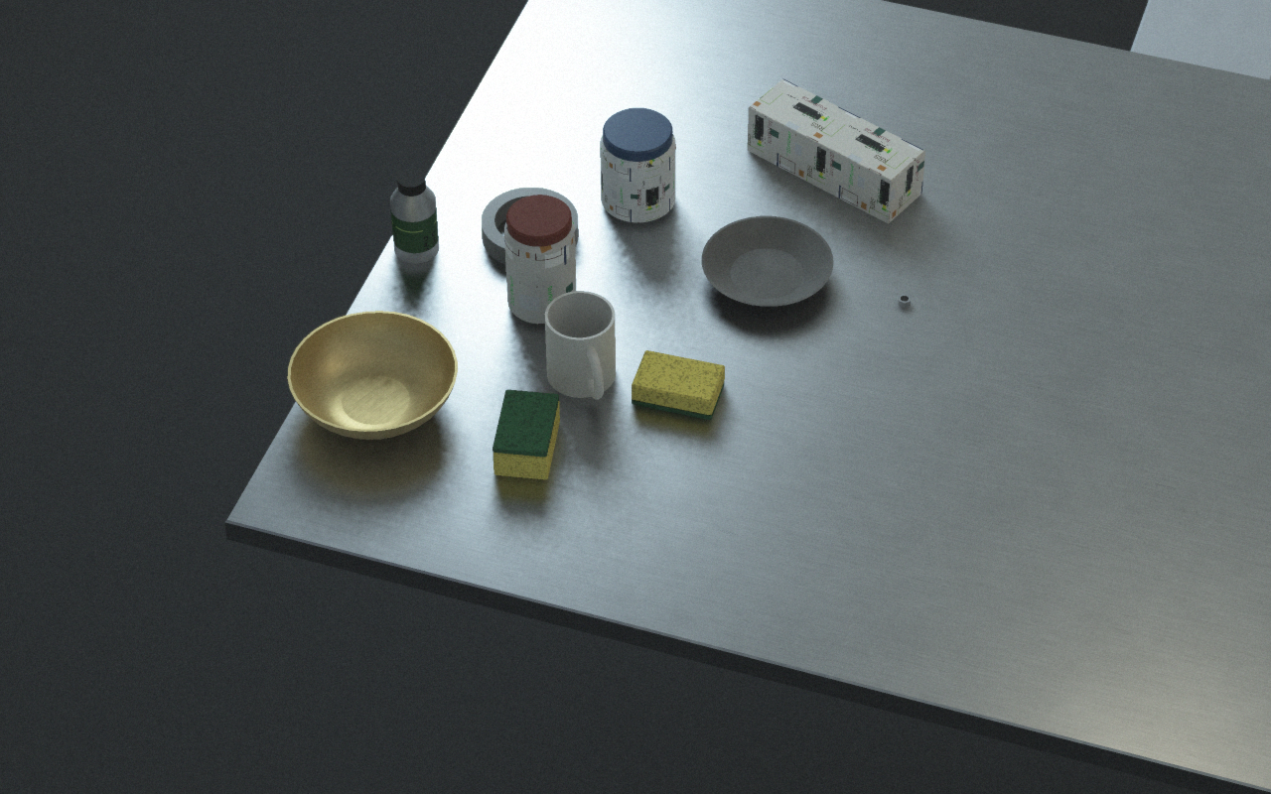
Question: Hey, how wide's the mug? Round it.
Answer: about 7 centimetres

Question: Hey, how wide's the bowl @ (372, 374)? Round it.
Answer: about 17 centimetres

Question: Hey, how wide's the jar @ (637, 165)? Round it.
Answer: about 8 centimetres

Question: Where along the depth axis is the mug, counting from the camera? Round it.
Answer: about 313 centimetres

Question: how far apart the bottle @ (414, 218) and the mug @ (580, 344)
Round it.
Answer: about 27 centimetres

